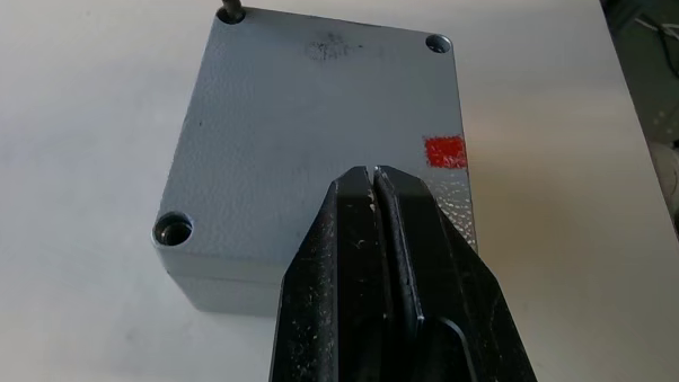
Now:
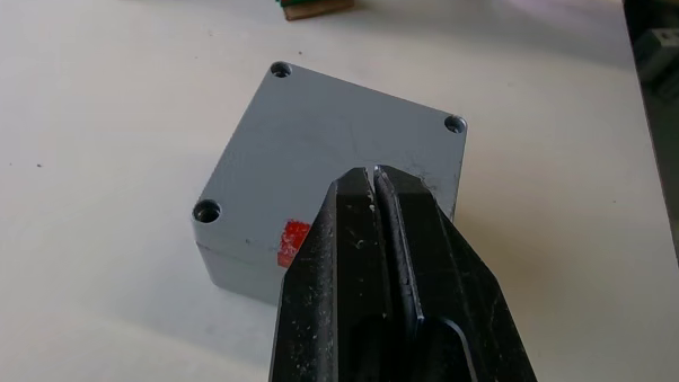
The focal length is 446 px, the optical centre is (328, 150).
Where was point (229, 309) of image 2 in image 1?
[153, 312]
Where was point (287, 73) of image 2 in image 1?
moved
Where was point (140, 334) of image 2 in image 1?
[38, 361]
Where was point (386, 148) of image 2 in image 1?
[318, 87]
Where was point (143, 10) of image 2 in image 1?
out of view
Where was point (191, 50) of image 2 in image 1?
[82, 5]
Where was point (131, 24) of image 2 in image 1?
out of view
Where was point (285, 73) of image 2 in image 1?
moved
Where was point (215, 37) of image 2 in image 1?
out of view
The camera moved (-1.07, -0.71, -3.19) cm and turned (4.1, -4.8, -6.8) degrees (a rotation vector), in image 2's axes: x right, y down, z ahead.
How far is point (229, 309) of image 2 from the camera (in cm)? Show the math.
Match in image 1: (153, 312)
Lens distortion: small
Without the rotation = (153, 312) rotated by (-4.1, 4.8, 6.8) degrees = (171, 324)
Shift in x = 171 − 229 = -58 px
Pixels from centre = 171 − 328 = -157 px
Depth = (focal length × move right − pixels from centre × move ahead) ÷ shift = (446 × (-1.07) − (-157) × (-3.19)) ÷ (-58) = (-477.22 − 500.83) ÷ (-58) = -978.05 ÷ (-58) = 16.9 cm
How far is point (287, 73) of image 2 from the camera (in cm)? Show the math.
Match in image 1: it moved, so can't triangulate
Estimated depth ≈ 16.6 cm
